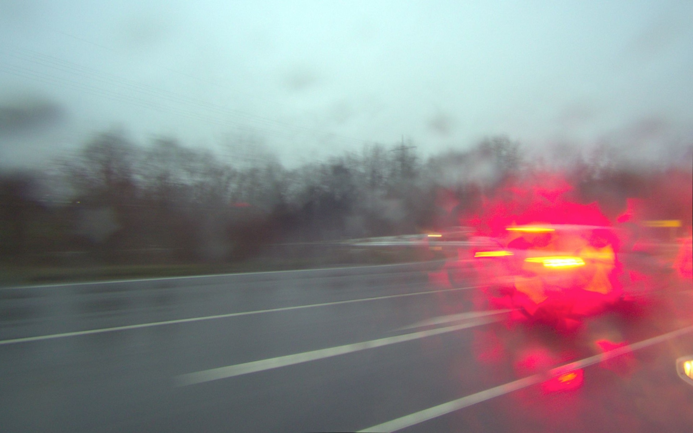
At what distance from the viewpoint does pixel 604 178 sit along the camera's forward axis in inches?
1641

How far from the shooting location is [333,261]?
10800 millimetres

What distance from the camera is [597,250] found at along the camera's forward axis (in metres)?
5.83

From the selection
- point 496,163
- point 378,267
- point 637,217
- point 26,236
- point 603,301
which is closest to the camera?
point 603,301

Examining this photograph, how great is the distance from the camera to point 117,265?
9.09m

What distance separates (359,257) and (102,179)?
12312mm

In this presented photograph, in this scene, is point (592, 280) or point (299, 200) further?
point (299, 200)

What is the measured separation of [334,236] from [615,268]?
484 inches

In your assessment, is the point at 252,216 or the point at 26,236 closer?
the point at 26,236

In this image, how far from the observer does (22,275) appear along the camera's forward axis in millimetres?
7737

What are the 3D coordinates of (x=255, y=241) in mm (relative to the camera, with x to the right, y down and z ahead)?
(-4171, 944, 15767)

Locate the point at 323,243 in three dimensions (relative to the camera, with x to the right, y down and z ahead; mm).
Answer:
(-1295, 1183, 17641)

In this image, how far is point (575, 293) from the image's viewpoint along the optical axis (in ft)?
18.2

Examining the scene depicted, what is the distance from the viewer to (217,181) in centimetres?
2473

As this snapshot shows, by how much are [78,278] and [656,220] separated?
116ft

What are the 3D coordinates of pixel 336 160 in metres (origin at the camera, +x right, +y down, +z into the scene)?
(-1.66, -7.46, 46.83)

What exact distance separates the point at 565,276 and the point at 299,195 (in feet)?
146

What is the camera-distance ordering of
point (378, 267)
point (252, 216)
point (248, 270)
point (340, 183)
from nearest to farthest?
point (248, 270), point (378, 267), point (252, 216), point (340, 183)

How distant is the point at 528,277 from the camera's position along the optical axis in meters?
5.62

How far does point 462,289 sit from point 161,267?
7.49 meters

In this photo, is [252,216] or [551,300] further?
[252,216]

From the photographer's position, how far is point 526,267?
18.6ft

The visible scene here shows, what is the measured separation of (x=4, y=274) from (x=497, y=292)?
10.2 metres
